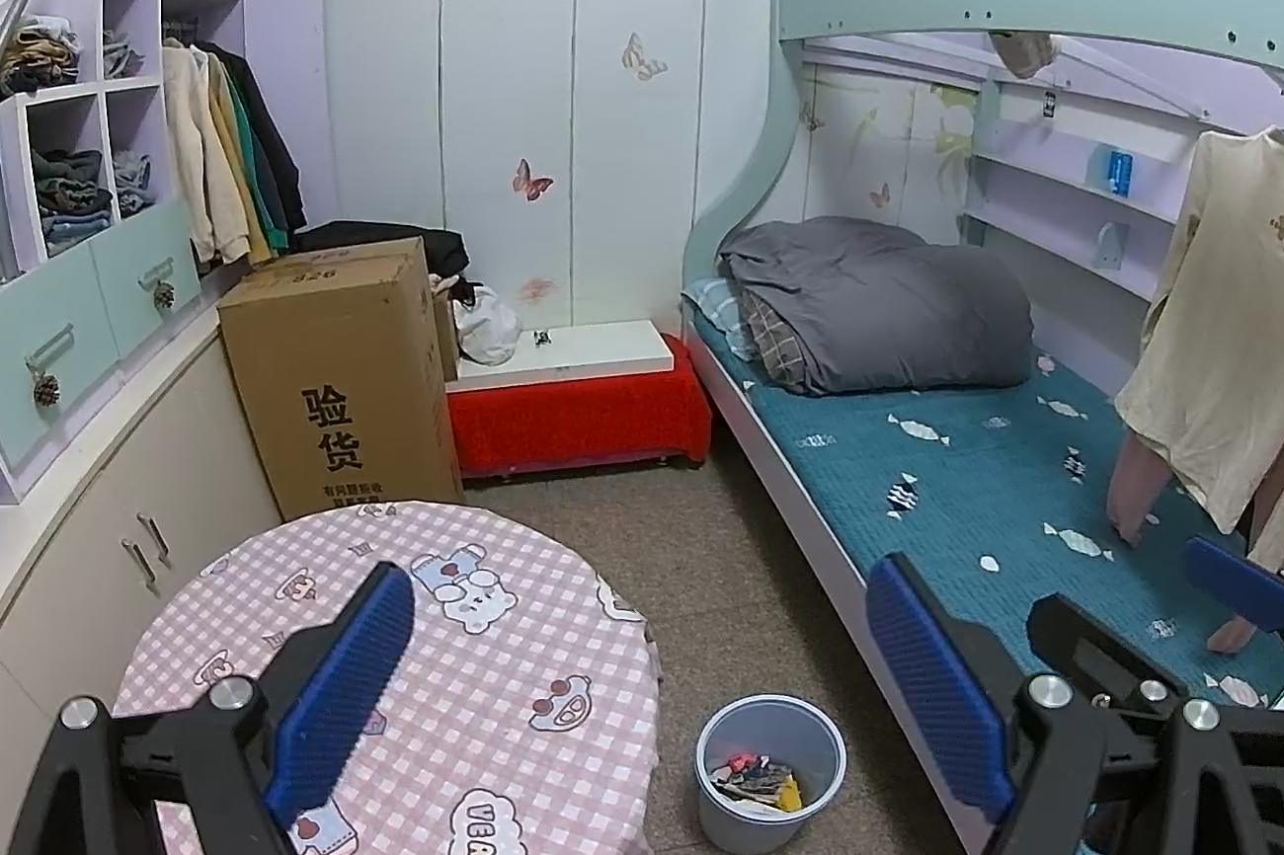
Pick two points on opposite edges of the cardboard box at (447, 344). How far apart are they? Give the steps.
Real size ≈ 25.2 cm
Opposite edges: (440, 292), (453, 379)
Size in pixels = √((453 - 440)² + (379 - 292)²) = 88 px
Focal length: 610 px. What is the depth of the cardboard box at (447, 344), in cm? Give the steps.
Depth = focal length × real size / size in pixels = 610 × 25.2 / 88 = 174.7 cm
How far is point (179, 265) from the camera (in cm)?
104.4
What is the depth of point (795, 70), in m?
1.708
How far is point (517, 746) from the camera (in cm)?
44.0
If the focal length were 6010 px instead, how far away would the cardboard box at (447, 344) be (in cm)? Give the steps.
Depth = focal length × real size / size in pixels = 6010 × 25.2 / 88 = 1721.0 cm
